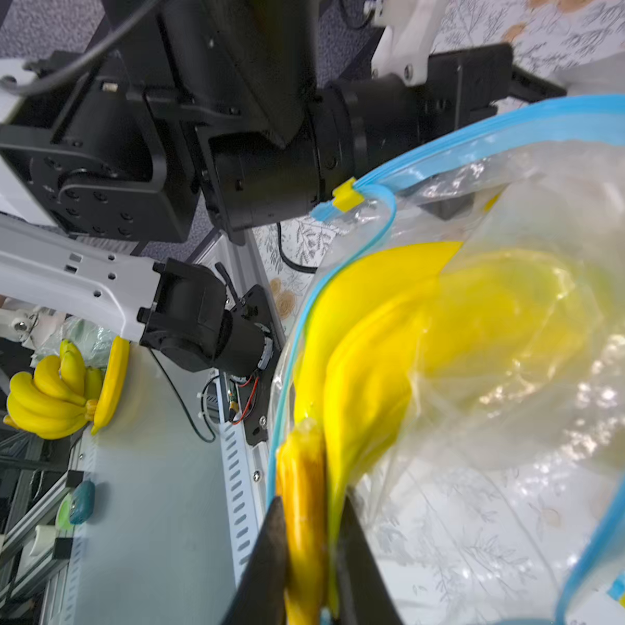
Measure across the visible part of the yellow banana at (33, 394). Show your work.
Actual size ≈ 11.5 cm
Edge pixels: (10, 381), (71, 417)
Size in pixels = √((71 − 10)² + (417 − 381)²) = 71 px
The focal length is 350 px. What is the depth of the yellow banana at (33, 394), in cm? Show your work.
Distance from the camera = focal length × actual size / size in pixels = 350 × 11.5 / 71 = 56.7 cm
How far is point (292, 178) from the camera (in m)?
0.167
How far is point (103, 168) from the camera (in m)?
0.154
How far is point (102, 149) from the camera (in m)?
0.150
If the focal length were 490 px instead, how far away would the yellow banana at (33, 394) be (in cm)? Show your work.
Distance from the camera = focal length × actual size / size in pixels = 490 × 11.5 / 71 = 79.4 cm
